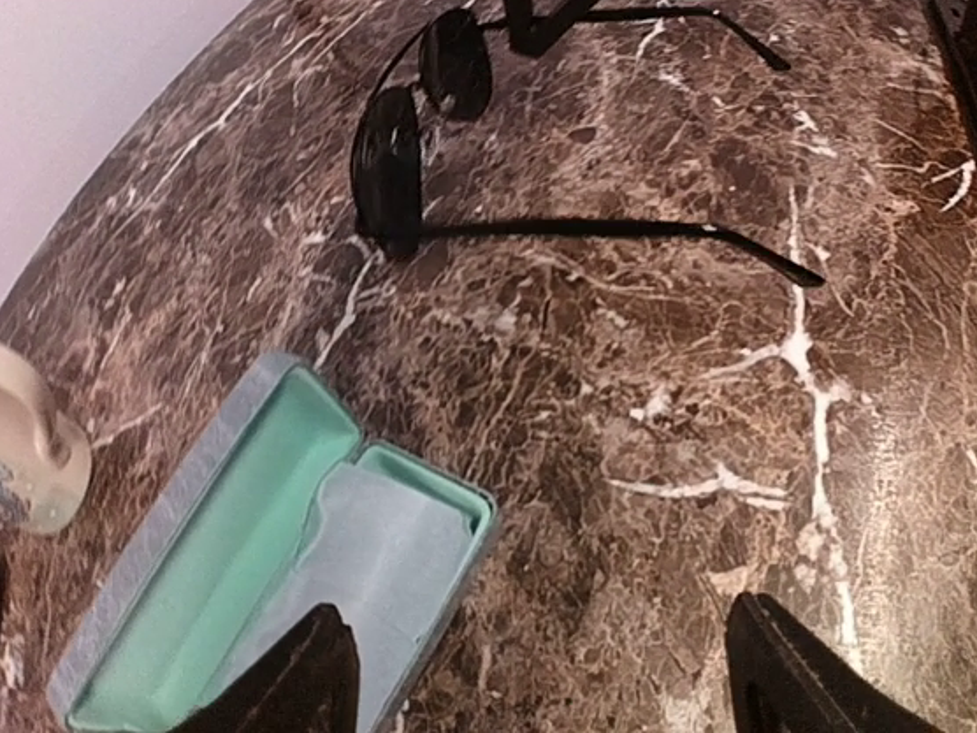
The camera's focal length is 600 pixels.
<question>Depth of the open case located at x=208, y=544 from the viewer in centimetres?</question>
<answer>17.5</answer>
<question>Relative to the hand, does the open case fall on the left or right?</question>
<answer>left</answer>
